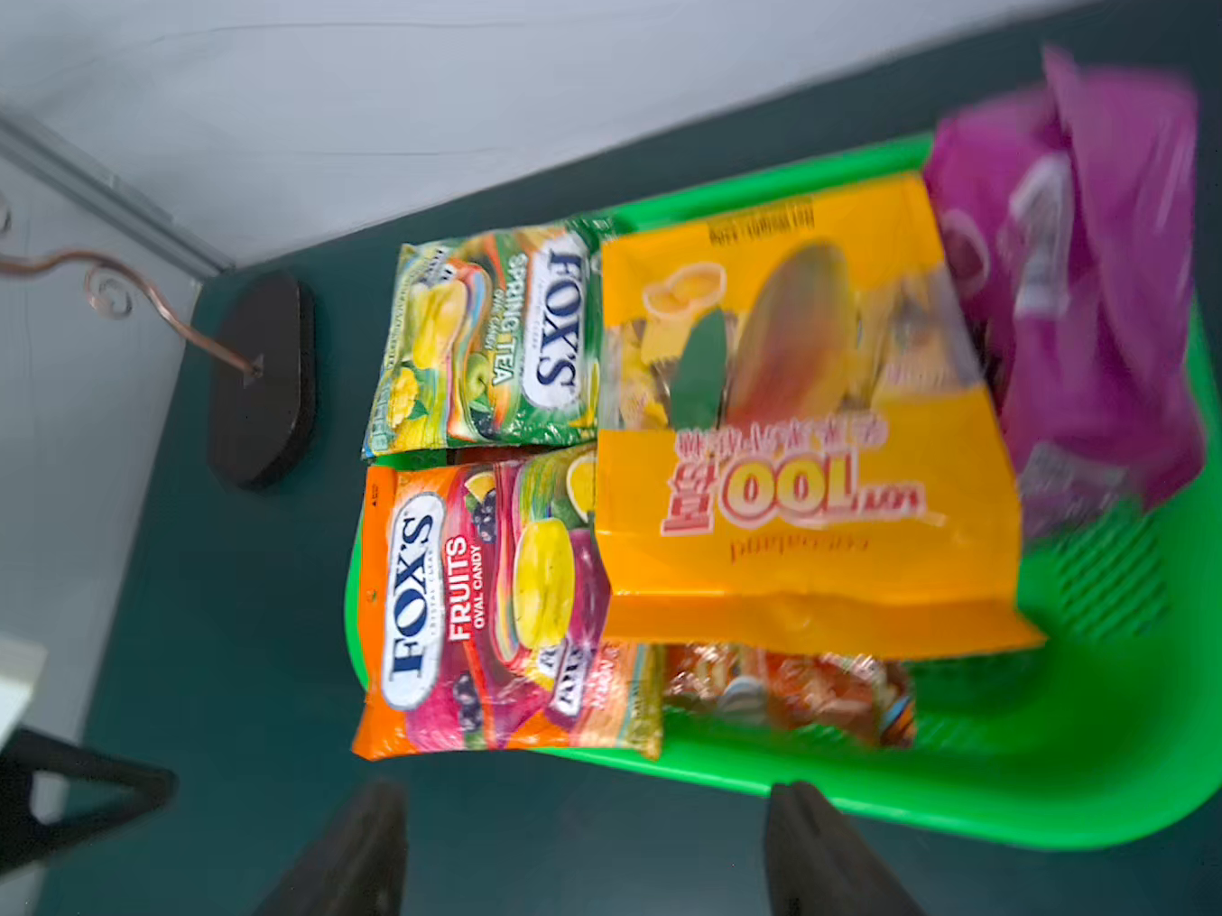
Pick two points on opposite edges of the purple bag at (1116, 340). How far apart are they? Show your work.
True size ~ 13.8 cm
Endpoints: (1045, 83), (1161, 503)
Apparent size = sqrt((1161 - 1045)**2 + (503 - 83)**2) = 436 px
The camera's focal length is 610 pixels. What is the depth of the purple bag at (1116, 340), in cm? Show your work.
Depth = focal length * true size / apparent size = 610 * 13.8 / 436 = 19.3 cm
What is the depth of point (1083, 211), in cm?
18.6
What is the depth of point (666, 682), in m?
0.269
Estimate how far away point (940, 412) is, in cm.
19.5
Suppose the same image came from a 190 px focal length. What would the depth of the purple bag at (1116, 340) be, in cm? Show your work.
Depth = focal length * true size / apparent size = 190 * 13.8 / 436 = 6.0 cm
